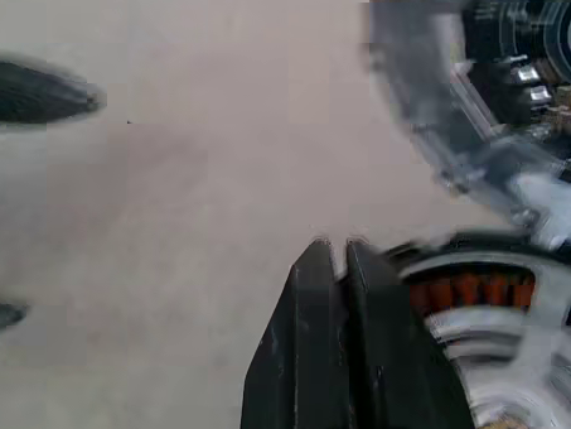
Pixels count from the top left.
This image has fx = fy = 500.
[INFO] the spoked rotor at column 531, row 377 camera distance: 0.11 m
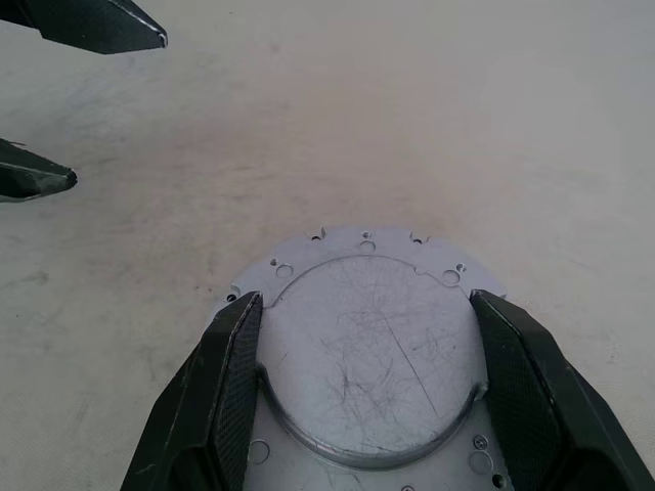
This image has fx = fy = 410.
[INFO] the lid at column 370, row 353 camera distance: 0.09 m
